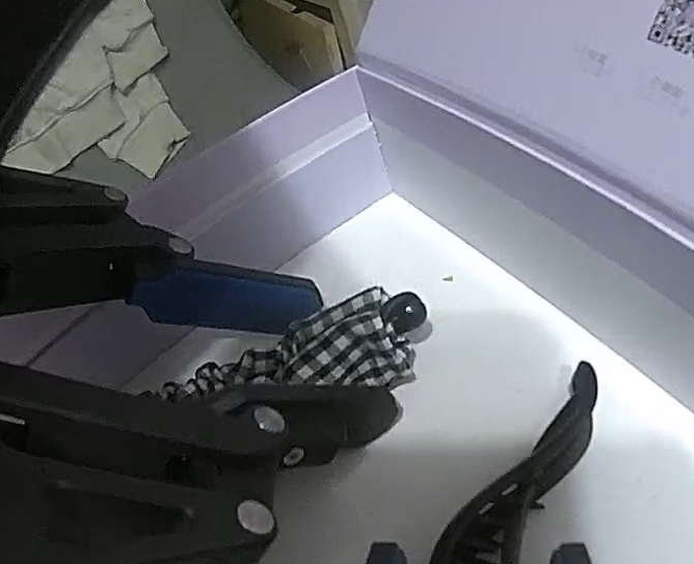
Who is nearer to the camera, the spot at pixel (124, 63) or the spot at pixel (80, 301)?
The spot at pixel (80, 301)
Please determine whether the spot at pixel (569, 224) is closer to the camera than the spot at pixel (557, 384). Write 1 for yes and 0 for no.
1
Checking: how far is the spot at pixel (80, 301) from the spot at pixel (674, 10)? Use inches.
6.1 in
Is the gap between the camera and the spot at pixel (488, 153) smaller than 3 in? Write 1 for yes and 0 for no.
0
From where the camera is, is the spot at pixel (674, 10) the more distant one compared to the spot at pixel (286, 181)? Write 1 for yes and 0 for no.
0
